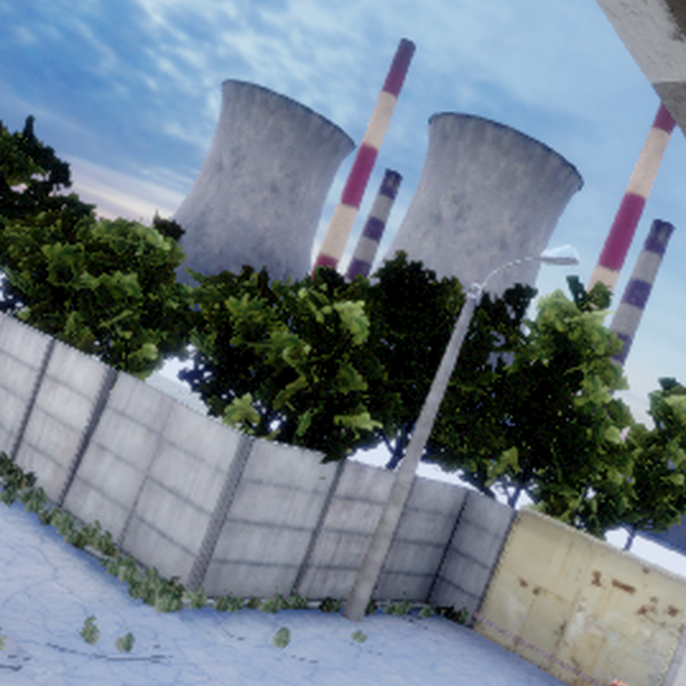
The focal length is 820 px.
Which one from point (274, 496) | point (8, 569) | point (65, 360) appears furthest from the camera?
point (65, 360)

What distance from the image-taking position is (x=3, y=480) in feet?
73.2

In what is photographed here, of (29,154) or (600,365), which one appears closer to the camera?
(600,365)

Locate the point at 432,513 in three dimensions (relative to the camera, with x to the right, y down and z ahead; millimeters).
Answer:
(2644, 4989, 23091)

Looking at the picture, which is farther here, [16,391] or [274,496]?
[16,391]

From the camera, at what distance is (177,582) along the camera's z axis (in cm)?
1835

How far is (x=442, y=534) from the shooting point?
23.7 m

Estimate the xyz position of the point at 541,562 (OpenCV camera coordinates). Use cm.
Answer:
(559, 618, 2171)

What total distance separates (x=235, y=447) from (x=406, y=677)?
6.22m

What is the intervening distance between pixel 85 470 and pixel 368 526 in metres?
7.09

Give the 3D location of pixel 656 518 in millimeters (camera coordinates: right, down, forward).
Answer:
(14684, 8221, 35462)

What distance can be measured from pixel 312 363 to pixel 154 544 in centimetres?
564

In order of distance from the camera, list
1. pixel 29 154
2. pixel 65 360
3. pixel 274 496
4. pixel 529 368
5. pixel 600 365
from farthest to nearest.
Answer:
pixel 29 154 > pixel 600 365 > pixel 529 368 > pixel 65 360 > pixel 274 496

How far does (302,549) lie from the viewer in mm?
19927

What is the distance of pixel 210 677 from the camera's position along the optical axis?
14370 mm

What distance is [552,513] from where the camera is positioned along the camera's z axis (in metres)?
31.5

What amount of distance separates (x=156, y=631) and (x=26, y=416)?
10.0 m

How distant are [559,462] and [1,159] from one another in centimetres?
2747

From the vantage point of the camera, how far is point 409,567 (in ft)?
75.4

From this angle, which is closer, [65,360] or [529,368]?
[65,360]

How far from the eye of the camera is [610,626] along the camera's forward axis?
19.8 meters

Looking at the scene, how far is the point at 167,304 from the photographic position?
27022 mm

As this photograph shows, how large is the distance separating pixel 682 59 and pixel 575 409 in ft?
85.4
